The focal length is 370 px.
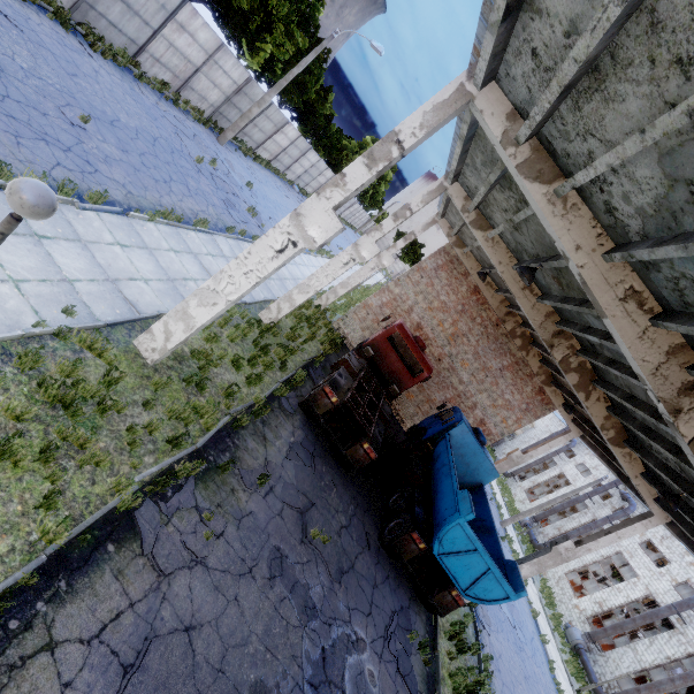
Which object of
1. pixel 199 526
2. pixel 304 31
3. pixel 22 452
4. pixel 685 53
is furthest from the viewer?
pixel 304 31

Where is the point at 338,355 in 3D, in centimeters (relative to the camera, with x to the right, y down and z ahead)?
(-39, 42, 1882)

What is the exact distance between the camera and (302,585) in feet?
25.5

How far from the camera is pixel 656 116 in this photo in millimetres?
3506

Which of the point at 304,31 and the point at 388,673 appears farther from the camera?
the point at 304,31

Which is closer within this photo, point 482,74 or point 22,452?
point 22,452

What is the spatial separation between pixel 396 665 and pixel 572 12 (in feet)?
40.3

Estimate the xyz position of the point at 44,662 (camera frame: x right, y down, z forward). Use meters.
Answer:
(-3.27, 3.42, 4.02)

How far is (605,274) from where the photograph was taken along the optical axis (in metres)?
5.75

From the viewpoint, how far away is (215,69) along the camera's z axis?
1977 cm

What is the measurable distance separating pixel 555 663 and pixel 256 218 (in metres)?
30.2

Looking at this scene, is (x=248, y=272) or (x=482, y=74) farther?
(x=248, y=272)

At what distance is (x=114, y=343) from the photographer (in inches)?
286

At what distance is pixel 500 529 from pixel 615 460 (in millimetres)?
17101

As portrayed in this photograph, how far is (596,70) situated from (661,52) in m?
0.83

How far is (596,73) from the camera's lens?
380 cm

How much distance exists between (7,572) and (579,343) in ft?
45.4

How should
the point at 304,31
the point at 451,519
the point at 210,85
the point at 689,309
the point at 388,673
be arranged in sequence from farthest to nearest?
the point at 304,31 > the point at 210,85 > the point at 451,519 > the point at 388,673 > the point at 689,309

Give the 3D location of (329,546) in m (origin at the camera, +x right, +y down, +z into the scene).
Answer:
(-0.43, 5.04, 9.26)

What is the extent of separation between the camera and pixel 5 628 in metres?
3.92

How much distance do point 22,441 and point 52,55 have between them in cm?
1285

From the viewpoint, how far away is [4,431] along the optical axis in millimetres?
4924

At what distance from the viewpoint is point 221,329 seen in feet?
35.4
